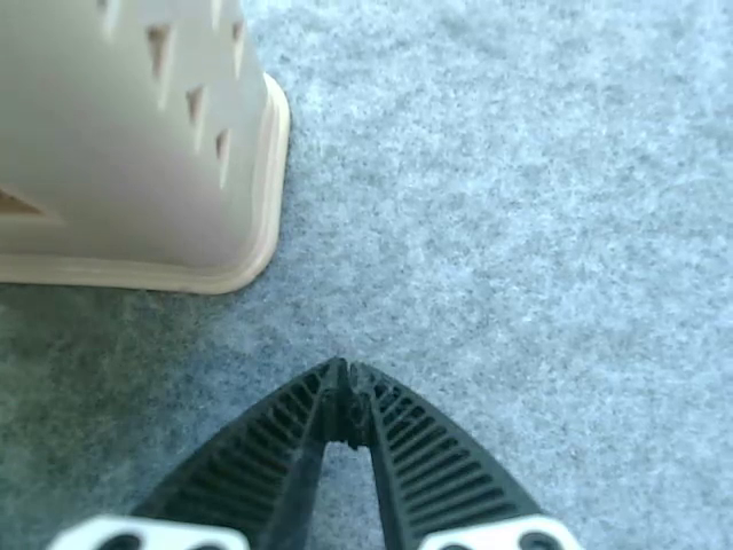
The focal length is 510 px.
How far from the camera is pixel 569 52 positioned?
0.557 ft

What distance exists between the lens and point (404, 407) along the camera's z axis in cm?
10.7

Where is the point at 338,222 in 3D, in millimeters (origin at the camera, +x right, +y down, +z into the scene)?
(-13, -16, 157)

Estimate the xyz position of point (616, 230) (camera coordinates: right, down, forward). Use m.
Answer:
(0.071, -0.013, 0.156)

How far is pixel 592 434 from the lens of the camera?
0.466ft

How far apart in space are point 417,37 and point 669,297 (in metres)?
0.11

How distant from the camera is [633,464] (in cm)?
14.0

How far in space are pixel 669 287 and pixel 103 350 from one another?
164 millimetres

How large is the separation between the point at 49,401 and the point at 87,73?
0.378 ft

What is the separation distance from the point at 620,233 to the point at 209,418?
0.430 feet

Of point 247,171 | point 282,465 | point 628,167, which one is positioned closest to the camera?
point 282,465

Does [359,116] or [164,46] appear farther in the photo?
[359,116]

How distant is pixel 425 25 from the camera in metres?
0.17

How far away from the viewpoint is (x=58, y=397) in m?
0.14

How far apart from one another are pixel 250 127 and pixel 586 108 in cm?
10.5

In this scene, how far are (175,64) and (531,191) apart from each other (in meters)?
0.11

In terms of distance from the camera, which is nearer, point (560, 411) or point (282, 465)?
point (282, 465)

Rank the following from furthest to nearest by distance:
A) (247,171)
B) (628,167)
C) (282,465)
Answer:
1. (628,167)
2. (247,171)
3. (282,465)

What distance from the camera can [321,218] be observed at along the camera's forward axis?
0.515 feet

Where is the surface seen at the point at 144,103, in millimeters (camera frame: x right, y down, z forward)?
(-35, -26, 77)

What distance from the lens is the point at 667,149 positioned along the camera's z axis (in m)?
0.16

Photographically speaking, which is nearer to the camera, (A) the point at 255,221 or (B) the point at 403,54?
(A) the point at 255,221

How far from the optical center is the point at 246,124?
0.13m
